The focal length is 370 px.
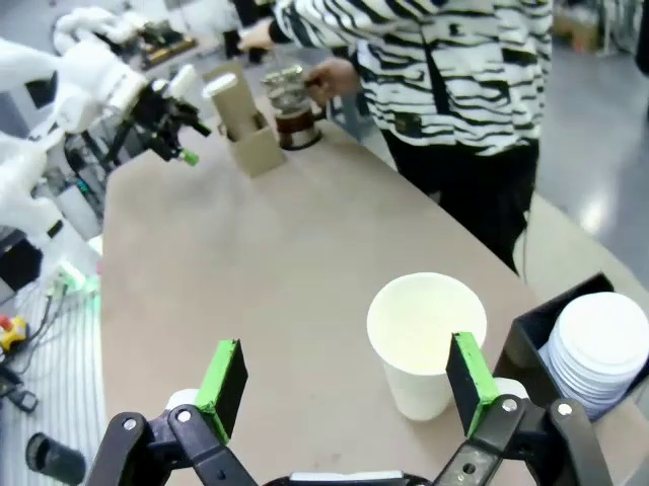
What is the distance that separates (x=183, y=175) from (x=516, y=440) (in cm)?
87.3

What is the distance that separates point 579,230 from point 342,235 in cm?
146.4

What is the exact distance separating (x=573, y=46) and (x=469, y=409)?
15.860 feet

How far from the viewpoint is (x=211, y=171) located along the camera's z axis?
2.648 feet

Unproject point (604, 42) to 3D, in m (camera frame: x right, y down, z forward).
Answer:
(3.341, -2.498, 2.940)

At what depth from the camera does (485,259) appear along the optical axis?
48.3 centimetres

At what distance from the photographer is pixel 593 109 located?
7.318ft

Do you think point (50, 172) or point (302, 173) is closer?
point (302, 173)

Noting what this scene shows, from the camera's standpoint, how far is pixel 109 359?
1.643 feet

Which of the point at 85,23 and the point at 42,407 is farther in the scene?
the point at 85,23

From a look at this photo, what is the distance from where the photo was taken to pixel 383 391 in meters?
0.392

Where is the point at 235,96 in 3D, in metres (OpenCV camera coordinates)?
(-0.185, -0.322, 0.711)

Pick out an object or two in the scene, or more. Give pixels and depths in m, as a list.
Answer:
- dark drink [296, 124]: 0.748 m

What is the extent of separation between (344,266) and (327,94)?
404 mm

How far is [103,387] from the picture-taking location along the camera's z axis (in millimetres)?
467

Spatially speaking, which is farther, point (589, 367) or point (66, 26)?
point (66, 26)

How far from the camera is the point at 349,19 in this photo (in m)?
0.422

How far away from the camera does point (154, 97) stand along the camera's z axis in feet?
1.883
